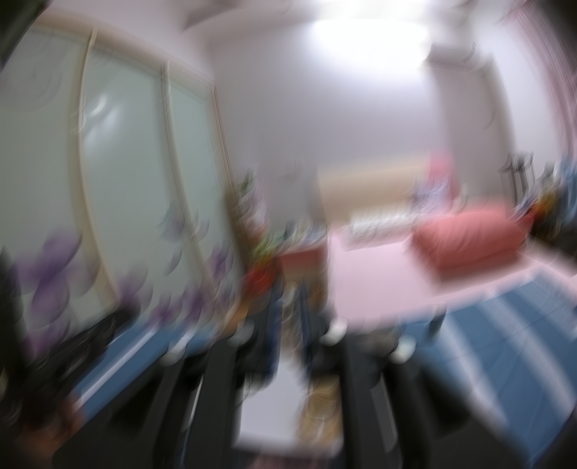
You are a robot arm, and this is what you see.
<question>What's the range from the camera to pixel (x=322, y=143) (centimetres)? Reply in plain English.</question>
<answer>Looks like 206 cm.</answer>
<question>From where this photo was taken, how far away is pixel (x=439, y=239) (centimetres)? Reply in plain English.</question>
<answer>I'd say 92 cm.</answer>
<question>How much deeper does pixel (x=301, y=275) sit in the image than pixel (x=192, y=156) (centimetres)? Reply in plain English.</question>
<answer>34 cm behind.</answer>
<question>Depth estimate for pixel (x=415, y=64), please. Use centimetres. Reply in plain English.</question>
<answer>Depth: 163 cm.</answer>
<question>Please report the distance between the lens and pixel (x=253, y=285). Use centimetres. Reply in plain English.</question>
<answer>Roughly 201 cm.</answer>
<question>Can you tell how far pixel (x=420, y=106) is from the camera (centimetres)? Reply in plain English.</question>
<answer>176 cm, roughly.</answer>
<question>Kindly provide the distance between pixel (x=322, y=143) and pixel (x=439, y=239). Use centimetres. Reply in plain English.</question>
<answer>My estimate is 153 cm.</answer>
